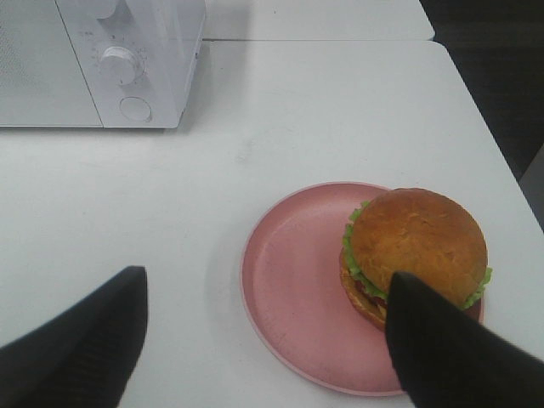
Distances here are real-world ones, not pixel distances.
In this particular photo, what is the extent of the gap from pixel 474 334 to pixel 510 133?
1648mm

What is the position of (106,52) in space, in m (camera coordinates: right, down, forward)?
(-0.171, -0.141, 0.443)

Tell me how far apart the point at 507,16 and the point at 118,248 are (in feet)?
7.384

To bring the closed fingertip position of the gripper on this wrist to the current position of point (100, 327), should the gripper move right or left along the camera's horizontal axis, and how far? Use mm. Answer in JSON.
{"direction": "left", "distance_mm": 34}

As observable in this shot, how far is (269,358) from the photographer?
13.79 inches

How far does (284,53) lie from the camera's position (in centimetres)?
66.7

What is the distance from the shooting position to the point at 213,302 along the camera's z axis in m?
0.385

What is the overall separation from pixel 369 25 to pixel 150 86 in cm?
41.7

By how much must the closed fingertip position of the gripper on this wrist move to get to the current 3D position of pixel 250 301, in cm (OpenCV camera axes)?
(-1.9, 6.6, 24.6)

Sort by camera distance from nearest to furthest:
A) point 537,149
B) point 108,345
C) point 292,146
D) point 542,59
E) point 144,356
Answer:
point 108,345 < point 144,356 < point 292,146 < point 537,149 < point 542,59

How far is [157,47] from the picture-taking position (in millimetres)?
448

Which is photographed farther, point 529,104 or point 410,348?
point 529,104

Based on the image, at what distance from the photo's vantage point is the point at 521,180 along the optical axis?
118.0 cm

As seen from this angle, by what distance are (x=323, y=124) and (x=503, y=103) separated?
1.358 meters

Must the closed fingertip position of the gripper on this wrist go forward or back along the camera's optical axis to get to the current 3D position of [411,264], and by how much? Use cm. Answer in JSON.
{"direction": "forward", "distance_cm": 18.4}

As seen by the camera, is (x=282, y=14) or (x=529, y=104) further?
(x=529, y=104)

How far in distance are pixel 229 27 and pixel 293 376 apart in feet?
1.887

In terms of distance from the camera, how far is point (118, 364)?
0.097 m

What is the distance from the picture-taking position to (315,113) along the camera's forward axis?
0.566 m

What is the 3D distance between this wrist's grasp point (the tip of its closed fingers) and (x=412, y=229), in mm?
217

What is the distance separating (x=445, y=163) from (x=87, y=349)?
0.485 metres

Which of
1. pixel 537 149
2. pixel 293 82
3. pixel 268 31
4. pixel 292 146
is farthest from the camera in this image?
pixel 537 149

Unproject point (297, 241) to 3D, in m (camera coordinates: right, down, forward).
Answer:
(0.025, 0.053, 0.419)

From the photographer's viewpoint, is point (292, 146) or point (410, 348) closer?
point (410, 348)

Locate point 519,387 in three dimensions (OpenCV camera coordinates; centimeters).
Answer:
(4.0, 3.2, 6.9)

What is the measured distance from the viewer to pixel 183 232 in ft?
1.437

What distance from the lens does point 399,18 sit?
0.734 meters
